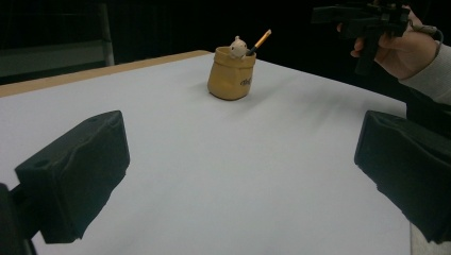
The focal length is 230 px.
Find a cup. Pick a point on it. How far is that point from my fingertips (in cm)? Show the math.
Where the fingertips would meet: pixel (246, 140), depth ≈ 11.2 cm
Cup: pixel (232, 69), depth ≈ 38.2 cm
Forward = object depth - fingertip depth = 38.2 - 11.2 = 27.0 cm
Right of the fingertips ≈ 0.3 cm
Down from the fingertips ≈ -10.2 cm
Straight-line distance = sqrt(forward^2 + right^2 + down^2) = sqrt(27.0^2 + 0.3^2 + (-10.2)^2) = 28.9 cm
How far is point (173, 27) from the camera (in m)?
1.46
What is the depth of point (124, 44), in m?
1.78
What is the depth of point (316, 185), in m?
0.25
